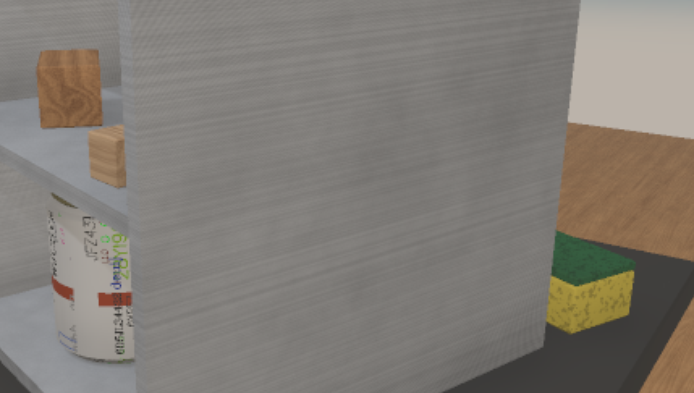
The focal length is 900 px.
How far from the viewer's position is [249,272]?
0.410 m

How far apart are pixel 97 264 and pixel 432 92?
0.207 m

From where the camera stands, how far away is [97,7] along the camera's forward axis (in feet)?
1.954

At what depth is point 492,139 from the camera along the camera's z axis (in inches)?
19.79

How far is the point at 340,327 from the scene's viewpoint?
0.460 m

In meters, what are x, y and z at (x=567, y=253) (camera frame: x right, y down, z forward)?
(0.149, 0.039, 0.639)

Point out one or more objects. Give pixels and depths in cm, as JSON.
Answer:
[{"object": "block", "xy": [70, 88], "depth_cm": 50.0}]

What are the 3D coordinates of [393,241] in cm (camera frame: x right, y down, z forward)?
(2.4, 2.3, 47.0)

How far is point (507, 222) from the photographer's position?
0.531 metres

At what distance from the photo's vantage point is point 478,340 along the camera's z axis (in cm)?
54.2

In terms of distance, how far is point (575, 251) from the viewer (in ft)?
2.106

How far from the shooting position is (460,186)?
49.5 cm
